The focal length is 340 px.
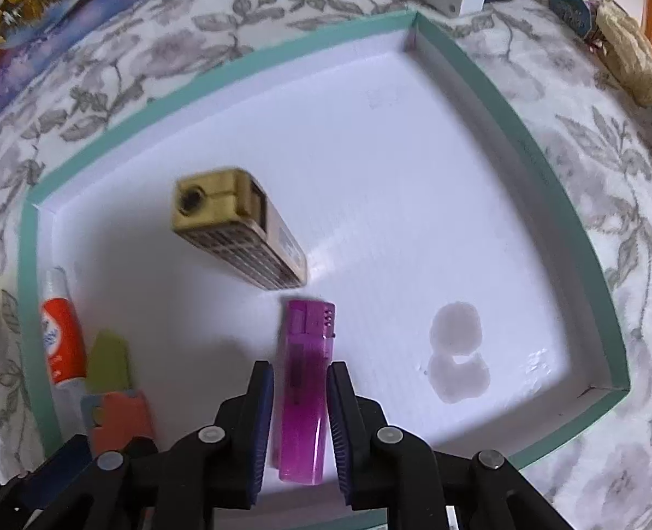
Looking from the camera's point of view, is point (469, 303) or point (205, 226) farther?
point (469, 303)

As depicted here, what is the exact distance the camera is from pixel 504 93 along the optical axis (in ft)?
0.56

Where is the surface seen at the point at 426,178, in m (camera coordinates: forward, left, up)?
(0.157, -0.050, 0.042)

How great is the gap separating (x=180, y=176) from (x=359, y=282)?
0.12 meters

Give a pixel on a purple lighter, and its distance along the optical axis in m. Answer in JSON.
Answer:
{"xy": [303, 390], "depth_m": 0.131}

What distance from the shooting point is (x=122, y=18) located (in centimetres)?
25.5

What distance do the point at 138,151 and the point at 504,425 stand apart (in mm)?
255

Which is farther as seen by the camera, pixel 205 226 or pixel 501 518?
pixel 205 226

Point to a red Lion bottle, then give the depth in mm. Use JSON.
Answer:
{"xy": [60, 335], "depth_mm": 141}

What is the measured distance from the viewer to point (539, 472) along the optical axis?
117mm

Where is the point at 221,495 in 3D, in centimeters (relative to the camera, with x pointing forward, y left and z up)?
(6.0, 2.3, -5.2)

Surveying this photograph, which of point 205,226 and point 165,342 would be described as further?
point 165,342

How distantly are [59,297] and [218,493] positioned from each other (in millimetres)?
167

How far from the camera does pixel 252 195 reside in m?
0.08

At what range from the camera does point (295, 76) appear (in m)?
0.18

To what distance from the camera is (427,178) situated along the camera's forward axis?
6.20 inches

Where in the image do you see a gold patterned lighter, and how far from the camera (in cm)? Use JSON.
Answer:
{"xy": [235, 237], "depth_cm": 8.2}

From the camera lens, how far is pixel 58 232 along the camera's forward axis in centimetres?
18.2

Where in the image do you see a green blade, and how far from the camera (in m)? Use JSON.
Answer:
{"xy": [108, 364], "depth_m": 0.141}

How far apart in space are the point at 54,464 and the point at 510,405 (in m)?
0.22

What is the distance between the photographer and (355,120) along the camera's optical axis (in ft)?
0.56
